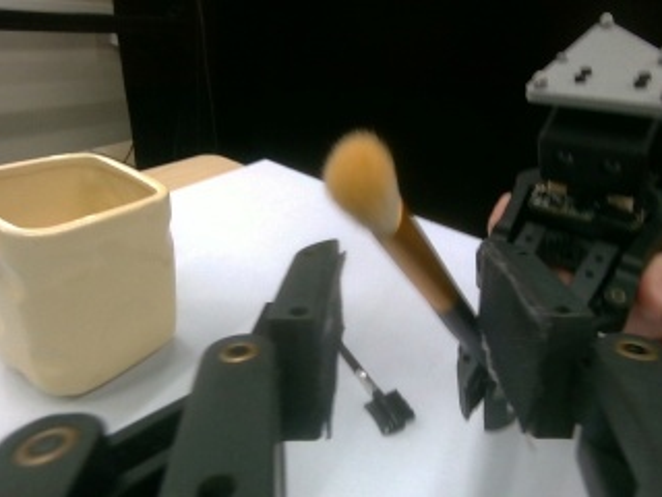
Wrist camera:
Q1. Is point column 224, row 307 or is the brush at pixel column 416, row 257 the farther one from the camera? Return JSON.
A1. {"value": "point column 224, row 307"}

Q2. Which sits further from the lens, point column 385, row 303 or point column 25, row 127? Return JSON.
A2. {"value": "point column 25, row 127"}

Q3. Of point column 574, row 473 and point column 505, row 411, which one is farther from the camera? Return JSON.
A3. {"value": "point column 574, row 473"}

